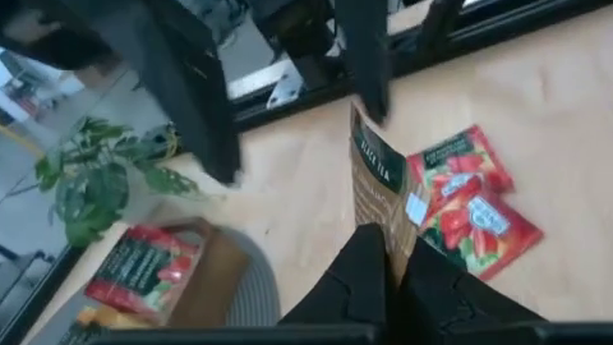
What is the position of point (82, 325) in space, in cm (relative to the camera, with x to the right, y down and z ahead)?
(-17.0, 11.6, 32.9)

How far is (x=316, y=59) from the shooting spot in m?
0.519

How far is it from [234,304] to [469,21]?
1.238ft

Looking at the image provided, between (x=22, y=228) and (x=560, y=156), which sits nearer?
(x=560, y=156)

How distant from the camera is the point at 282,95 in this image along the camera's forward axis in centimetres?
56.2

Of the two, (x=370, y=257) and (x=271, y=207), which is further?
(x=271, y=207)

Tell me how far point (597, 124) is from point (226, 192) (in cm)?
38.6

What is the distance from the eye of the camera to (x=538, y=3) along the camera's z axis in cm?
39.4

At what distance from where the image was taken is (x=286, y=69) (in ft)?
2.009

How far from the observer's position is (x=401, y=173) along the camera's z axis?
92mm

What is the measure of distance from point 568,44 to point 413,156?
0.579 feet

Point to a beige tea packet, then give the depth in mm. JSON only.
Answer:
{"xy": [372, 176], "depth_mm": 104}

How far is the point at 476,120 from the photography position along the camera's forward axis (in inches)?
13.83

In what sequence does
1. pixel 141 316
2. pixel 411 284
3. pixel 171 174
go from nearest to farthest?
pixel 411 284
pixel 141 316
pixel 171 174

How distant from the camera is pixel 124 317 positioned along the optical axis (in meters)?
0.332

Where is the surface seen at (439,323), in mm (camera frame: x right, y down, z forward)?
(20, 23, 61)

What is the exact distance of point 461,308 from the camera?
6.1 cm

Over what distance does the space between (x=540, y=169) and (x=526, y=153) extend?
2.0cm
